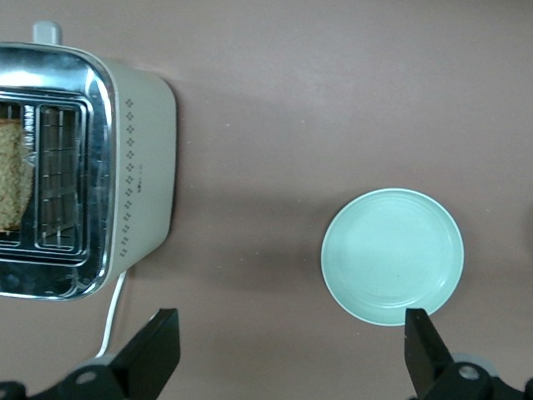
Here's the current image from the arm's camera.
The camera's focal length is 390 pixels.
- I'd like to know the width of the pale green plate.
- It's about 0.200 m across.
- Which of the pale green plate or the toaster is the shorter distance from the camera?
- The toaster, it seems.
